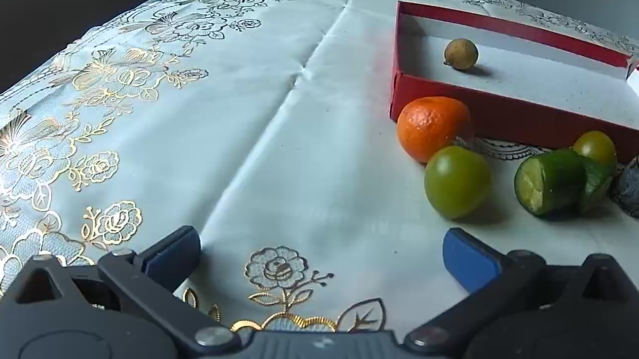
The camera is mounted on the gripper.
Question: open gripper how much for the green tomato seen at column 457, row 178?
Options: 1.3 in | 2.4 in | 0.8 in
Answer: 1.3 in

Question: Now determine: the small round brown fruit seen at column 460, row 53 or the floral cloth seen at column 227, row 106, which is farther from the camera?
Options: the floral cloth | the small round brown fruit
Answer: the small round brown fruit

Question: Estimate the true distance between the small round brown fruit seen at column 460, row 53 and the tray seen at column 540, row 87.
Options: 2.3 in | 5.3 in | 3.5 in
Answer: 3.5 in

